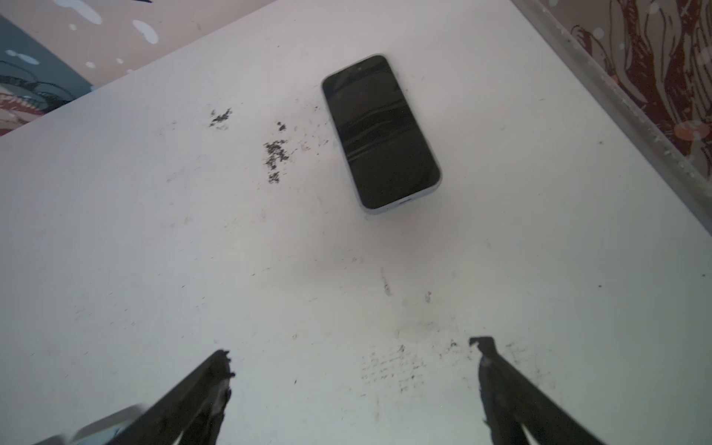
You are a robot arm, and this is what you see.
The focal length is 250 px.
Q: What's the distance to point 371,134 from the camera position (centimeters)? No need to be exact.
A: Approximately 23 centimeters
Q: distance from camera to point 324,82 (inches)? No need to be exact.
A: Approximately 10 inches
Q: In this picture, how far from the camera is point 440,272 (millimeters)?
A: Approximately 195 millimeters
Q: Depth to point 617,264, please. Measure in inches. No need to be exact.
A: Approximately 7 inches
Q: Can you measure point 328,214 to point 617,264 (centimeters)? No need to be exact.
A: Approximately 22 centimeters
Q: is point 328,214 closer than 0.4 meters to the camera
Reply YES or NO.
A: YES
